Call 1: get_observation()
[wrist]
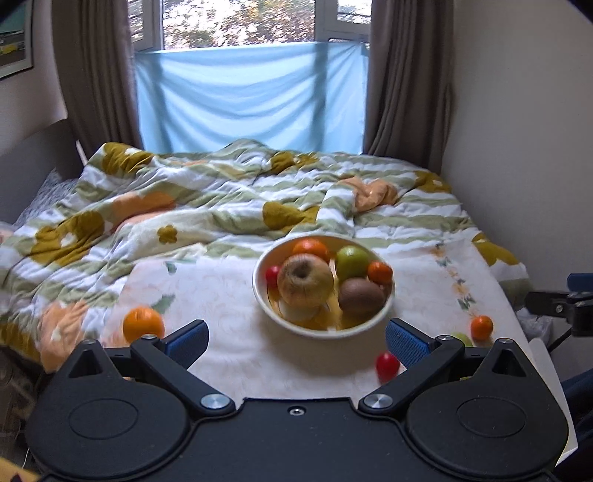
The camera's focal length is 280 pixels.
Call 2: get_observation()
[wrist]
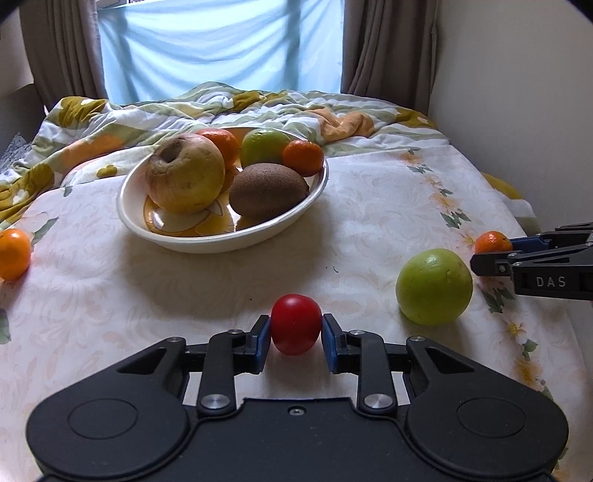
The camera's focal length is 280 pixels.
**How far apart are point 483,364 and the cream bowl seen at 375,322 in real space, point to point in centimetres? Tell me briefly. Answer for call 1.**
The 3D distance between point 483,364 and the cream bowl seen at 375,322 comes to 25.0 centimeters.

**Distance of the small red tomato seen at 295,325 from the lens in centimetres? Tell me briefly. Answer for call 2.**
Measured from the camera, the small red tomato seen at 295,325 is 13.6 centimeters away.

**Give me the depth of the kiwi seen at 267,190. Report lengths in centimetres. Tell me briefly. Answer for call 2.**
The kiwi seen at 267,190 is at a depth of 19.7 centimeters.

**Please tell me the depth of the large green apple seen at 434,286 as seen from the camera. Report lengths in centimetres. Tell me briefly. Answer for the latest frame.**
The large green apple seen at 434,286 sits 14.6 centimeters from the camera.

